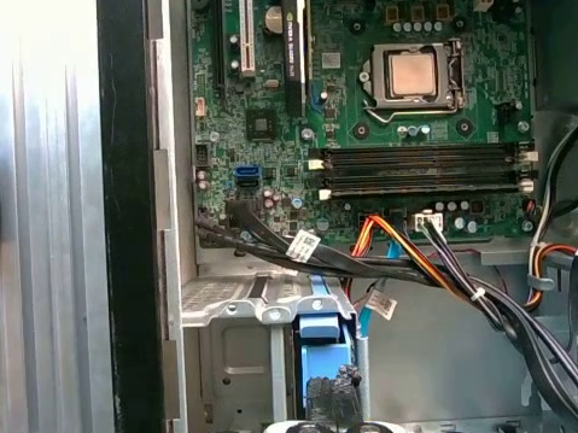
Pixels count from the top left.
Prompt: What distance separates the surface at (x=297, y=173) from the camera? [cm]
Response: The depth is 33.9 cm.

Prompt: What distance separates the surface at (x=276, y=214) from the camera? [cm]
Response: The depth is 33.9 cm.

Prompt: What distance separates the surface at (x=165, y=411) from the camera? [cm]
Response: The depth is 18.9 cm.

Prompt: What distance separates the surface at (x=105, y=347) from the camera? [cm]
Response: The depth is 35.8 cm.

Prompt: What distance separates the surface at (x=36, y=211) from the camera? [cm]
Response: The depth is 35.7 cm.

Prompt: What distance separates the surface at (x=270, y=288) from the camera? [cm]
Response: The depth is 25.6 cm.

